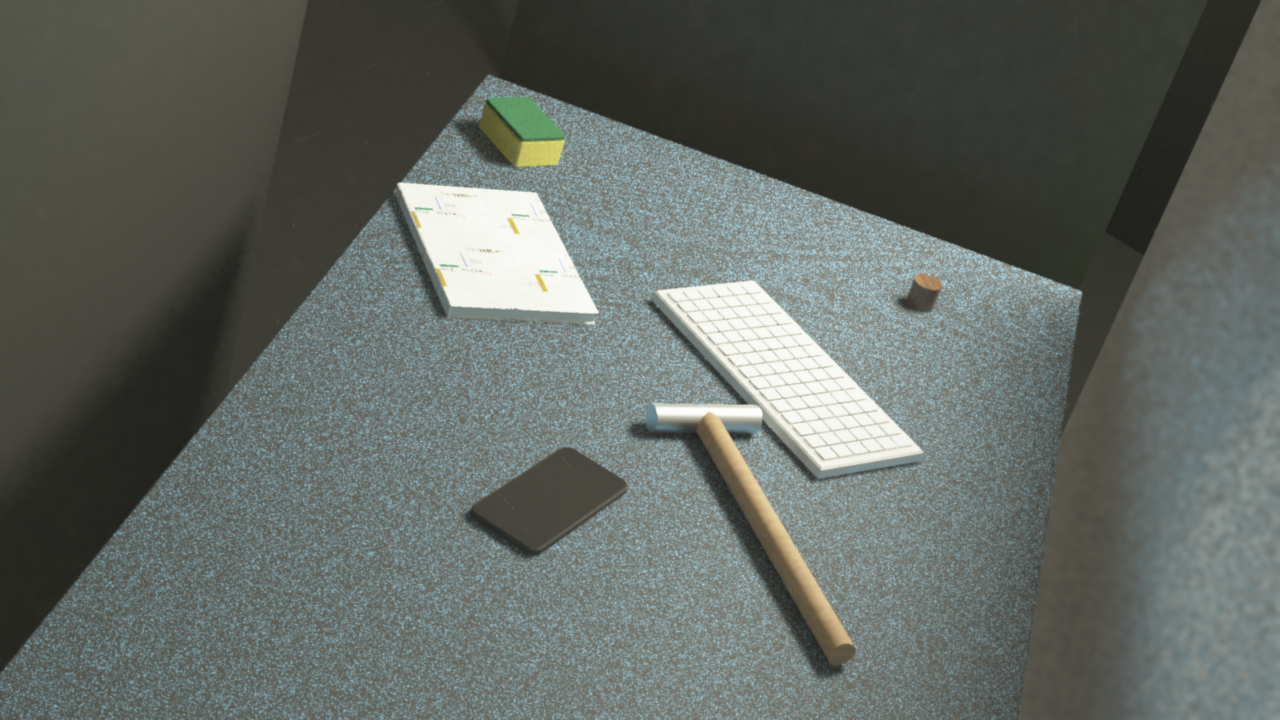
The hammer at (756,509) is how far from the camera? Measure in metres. It's roughly 1.98 m from the lens.
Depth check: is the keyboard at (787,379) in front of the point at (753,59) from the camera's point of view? yes
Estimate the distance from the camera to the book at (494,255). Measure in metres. 2.24 m.
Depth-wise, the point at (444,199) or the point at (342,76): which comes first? Looks like the point at (444,199).
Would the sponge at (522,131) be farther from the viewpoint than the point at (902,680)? yes
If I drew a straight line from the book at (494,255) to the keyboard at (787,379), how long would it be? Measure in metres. Roughly 0.32 m in a straight line.
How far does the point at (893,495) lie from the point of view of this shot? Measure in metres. It's about 2.10 m away.
